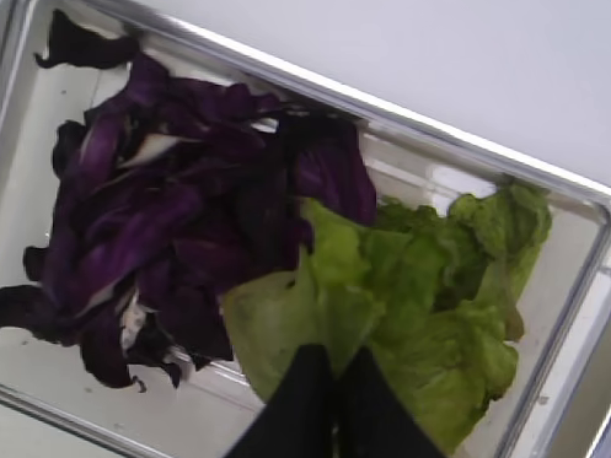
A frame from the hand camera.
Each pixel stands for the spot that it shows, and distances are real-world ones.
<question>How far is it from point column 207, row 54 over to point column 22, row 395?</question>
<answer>163 mm</answer>
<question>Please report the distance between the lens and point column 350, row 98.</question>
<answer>208 mm</answer>
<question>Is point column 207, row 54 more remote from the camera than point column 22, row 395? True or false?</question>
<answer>false</answer>
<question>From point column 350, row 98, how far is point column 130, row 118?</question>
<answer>79 mm</answer>
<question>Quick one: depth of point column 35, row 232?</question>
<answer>252 mm</answer>
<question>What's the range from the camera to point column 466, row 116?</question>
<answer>221 mm</answer>
